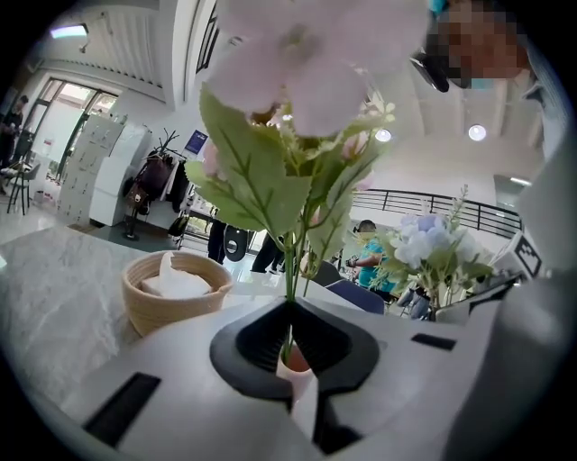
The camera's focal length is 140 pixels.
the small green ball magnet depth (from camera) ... not found
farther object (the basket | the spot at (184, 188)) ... the spot at (184, 188)
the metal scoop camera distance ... no metal scoop in this image
